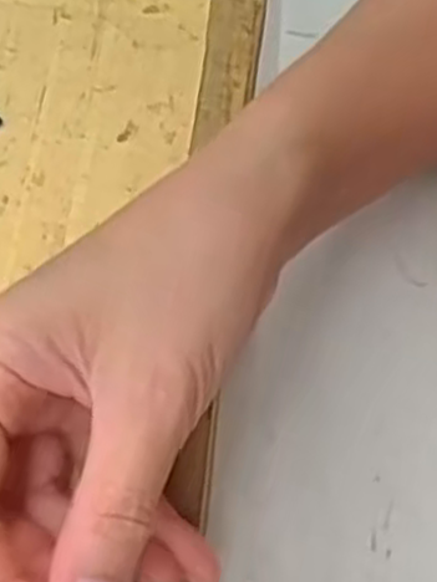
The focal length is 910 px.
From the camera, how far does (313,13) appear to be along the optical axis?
394mm

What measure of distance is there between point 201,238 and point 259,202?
0.066 feet

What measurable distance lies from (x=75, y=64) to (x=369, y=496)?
192 mm

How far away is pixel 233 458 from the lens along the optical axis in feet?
0.995

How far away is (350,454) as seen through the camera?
30.8 cm

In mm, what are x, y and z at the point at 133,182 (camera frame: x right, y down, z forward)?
(-31, -40, 330)

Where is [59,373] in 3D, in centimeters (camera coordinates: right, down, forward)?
(-4.0, 2.1, 22.8)

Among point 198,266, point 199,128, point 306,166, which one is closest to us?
point 198,266

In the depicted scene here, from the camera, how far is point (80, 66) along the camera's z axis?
13.80 inches

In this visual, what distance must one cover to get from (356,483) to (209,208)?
0.117m

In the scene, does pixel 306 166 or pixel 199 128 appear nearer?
pixel 306 166

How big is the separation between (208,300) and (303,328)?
10.2 centimetres

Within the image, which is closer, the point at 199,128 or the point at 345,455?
the point at 345,455

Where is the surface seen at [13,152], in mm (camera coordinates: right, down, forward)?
(-76, -51, 331)

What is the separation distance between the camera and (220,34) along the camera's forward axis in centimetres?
36.9

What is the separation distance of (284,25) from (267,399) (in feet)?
0.546

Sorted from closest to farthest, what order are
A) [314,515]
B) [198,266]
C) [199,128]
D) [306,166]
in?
[198,266], [306,166], [314,515], [199,128]

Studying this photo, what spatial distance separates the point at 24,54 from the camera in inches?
13.82

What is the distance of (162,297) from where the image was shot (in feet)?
0.737

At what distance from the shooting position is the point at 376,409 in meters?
0.316

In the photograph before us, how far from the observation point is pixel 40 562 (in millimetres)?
239

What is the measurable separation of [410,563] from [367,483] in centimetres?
2.7

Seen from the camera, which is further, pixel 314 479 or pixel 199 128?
pixel 199 128
